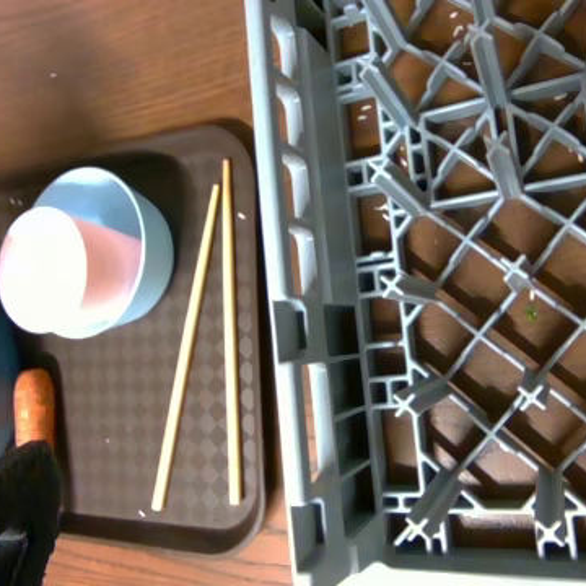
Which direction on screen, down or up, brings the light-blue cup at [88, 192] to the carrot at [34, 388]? down
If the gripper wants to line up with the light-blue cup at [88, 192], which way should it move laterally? left
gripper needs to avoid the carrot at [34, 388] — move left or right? right
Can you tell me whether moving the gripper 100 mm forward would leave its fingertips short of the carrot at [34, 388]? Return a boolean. true
